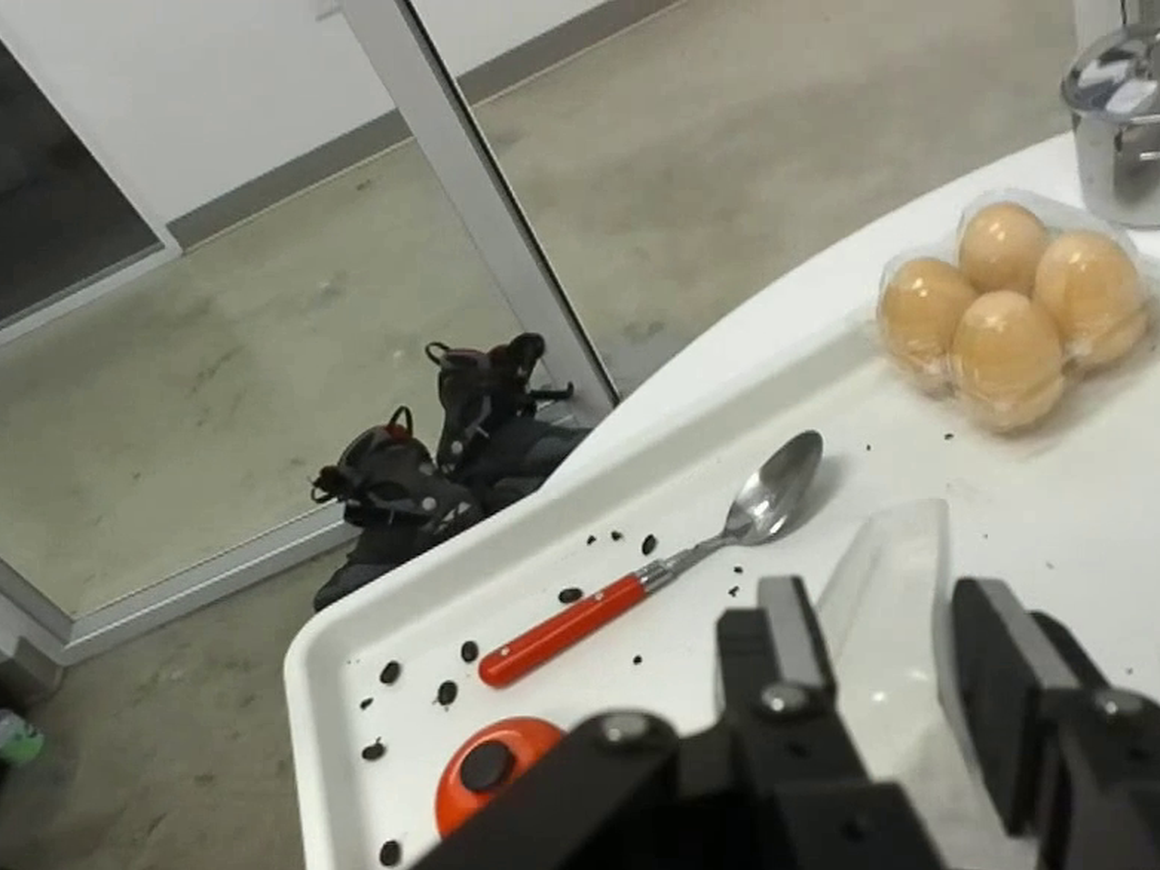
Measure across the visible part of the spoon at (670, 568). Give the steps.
Physical span ≈ 17.6 cm
Edges: (507, 685), (819, 462)
Apparent span = √((819 - 507)² + (685 - 462)²) = 384 px
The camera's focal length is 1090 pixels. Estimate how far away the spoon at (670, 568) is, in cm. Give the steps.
Depth = focal length × physical span / apparent span = 1090 × 17.6 / 384 = 50.0 cm
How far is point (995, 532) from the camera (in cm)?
46.3
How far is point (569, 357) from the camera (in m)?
2.323
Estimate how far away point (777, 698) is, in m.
0.129
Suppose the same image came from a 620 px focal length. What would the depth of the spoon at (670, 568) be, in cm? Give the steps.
Depth = focal length × physical span / apparent span = 620 × 17.6 / 384 = 28.4 cm
